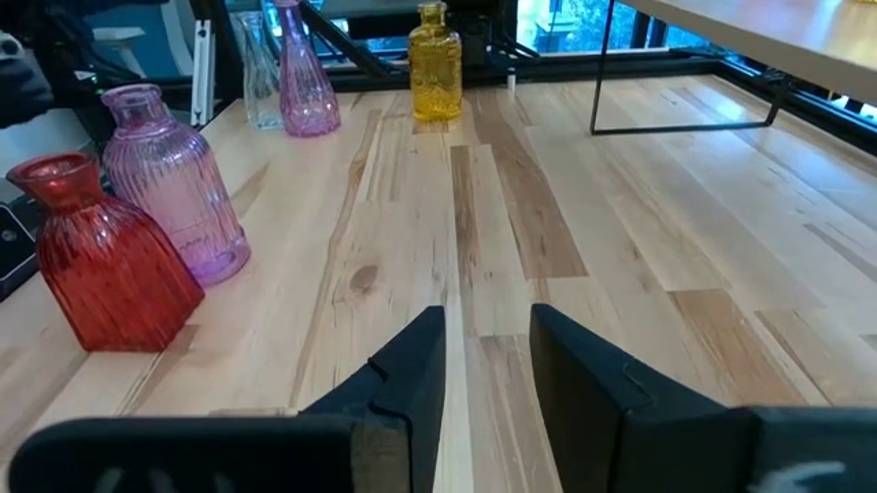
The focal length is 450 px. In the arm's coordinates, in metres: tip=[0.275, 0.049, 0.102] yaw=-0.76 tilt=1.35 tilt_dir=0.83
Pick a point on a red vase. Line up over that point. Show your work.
Red vase: pixel (126, 289)
Spot straight below the gripper: below the image
Error right in the image ≈ -0.194 m
Error up in the image ≈ 0.110 m
Image right, in the arm's axes = (cos(yaw), sin(yaw)) = (cos(-0.76), sin(-0.76)) = (0.725, -0.689)
Image up, in the arm's axes = (-sin(yaw), cos(yaw)) = (0.689, 0.725)
Move = error right × image right + error up × image up = -0.194 × (0.725, -0.689) + 0.110 × (0.689, 0.725) = (-0.065, 0.213) m
Target = tip + move = (0.275, 0.049) + (-0.065, 0.213) = (0.210, 0.262) m
Distance to move = √((-0.065)² + 0.213²) = 0.223 m
Lined up before moving (within 0.02 m)? 0.223 ≥ 0.02, so no
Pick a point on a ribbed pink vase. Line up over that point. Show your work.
Ribbed pink vase: pixel (162, 171)
Spot straight below the gripper: below the image
Error right in the image ≈ -0.185 m
Error up in the image ≈ 0.166 m
Image right, in the arm's axes = (cos(yaw), sin(yaw)) = (cos(-0.76), sin(-0.76)) = (0.725, -0.689)
Image up, in the arm's axes = (-sin(yaw), cos(yaw)) = (0.689, 0.725)
Move = error right × image right + error up × image up = -0.185 × (0.725, -0.689) + 0.166 × (0.689, 0.725) = (-0.020, 0.248) m
Target = tip + move = (0.275, 0.049) + (-0.020, 0.248) = (0.255, 0.297) m
Distance to move = √((-0.020)² + 0.248²) = 0.249 m
Lined up before moving (within 0.02 m)? 0.249 ≥ 0.02, so no
